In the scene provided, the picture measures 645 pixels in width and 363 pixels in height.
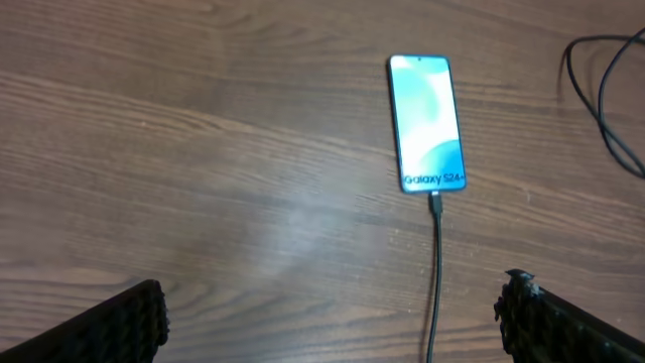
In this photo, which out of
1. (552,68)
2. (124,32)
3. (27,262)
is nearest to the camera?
(27,262)

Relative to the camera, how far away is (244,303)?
0.993 ft

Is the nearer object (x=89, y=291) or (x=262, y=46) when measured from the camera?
(x=89, y=291)

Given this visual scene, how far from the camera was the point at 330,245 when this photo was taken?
32.7 centimetres

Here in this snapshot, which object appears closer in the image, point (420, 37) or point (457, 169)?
point (457, 169)

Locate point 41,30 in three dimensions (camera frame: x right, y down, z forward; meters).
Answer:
(-0.270, -0.145, 0.311)

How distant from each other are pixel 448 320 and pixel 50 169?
1.338 feet

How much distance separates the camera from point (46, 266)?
0.914ft

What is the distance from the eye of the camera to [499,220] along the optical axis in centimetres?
36.7

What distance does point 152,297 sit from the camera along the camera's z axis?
91 millimetres

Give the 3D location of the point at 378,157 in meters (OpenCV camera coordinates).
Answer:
(0.059, -0.026, 0.352)

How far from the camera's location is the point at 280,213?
323mm

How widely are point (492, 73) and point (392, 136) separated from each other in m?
0.163

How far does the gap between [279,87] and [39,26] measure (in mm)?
234

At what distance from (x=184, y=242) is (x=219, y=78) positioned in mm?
167

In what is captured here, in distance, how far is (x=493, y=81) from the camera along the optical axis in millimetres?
400

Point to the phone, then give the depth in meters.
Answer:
[428,125], 0.361 meters

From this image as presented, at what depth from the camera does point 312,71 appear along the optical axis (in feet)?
1.169
